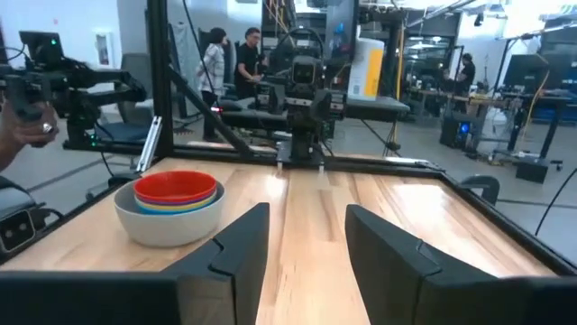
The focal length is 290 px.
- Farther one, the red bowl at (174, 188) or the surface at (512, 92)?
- the surface at (512, 92)
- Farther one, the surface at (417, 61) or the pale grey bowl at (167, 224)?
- the surface at (417, 61)
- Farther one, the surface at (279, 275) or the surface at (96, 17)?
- the surface at (96, 17)
